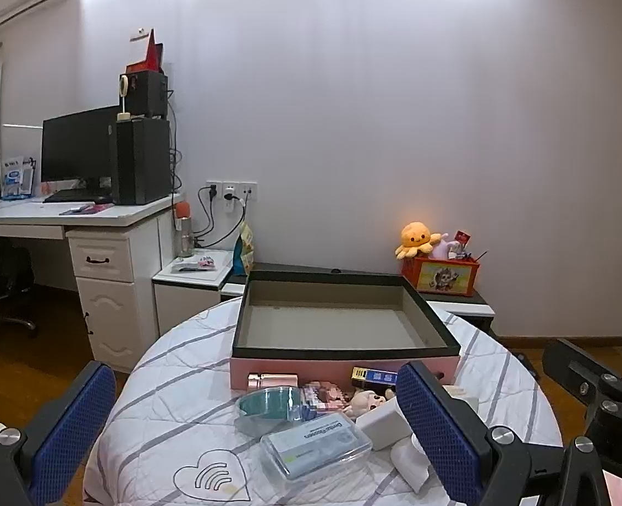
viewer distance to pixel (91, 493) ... 25 cm.
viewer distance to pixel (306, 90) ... 143 cm.
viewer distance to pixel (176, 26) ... 132 cm.
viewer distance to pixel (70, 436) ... 6 cm.
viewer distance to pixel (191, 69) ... 139 cm.
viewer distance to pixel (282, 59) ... 139 cm.
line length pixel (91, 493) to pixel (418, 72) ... 176 cm.
